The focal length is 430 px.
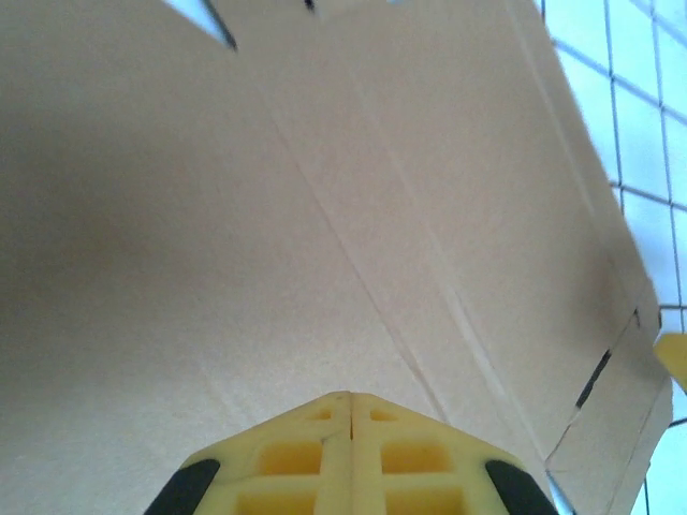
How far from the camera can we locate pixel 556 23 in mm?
328

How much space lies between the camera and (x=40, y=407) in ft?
0.430

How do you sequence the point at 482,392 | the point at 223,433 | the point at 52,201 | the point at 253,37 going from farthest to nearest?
the point at 482,392
the point at 253,37
the point at 223,433
the point at 52,201

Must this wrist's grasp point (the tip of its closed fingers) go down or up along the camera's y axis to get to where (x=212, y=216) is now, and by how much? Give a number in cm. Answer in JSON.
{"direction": "up", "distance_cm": 5.1}

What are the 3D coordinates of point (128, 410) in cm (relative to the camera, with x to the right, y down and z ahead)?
(-7.3, 5.1, 14.4)

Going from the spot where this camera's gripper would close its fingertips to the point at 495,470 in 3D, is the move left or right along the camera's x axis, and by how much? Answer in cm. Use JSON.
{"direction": "right", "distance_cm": 2.1}

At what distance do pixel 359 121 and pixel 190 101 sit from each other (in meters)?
0.082

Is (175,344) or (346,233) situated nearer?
(175,344)

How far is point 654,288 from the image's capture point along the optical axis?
0.369m

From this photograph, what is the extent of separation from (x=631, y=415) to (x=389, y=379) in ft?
0.791

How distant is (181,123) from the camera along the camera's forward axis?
0.540ft

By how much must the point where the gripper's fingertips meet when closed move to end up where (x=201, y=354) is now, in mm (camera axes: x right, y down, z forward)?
(-54, 1, 65)

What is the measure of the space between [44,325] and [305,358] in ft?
0.311

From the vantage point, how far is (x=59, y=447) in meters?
0.132

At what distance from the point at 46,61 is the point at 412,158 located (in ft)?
0.537

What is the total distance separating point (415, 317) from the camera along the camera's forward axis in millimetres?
217

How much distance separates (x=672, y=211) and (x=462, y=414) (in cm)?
34.0

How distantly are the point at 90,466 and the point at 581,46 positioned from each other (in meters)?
0.424

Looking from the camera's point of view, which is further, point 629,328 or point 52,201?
point 629,328

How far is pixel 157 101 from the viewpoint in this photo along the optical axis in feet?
0.526

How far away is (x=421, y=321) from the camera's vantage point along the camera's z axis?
21.9cm

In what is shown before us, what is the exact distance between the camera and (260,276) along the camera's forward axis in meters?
0.175

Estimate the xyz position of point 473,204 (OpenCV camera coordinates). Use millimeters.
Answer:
(79, -33, 252)

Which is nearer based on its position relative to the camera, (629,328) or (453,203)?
(453,203)

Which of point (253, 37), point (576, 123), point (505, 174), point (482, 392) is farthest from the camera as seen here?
point (576, 123)

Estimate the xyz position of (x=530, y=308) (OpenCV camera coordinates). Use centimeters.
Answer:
(12.1, 3.1, 27.0)

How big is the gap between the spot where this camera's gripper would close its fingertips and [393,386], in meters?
0.116
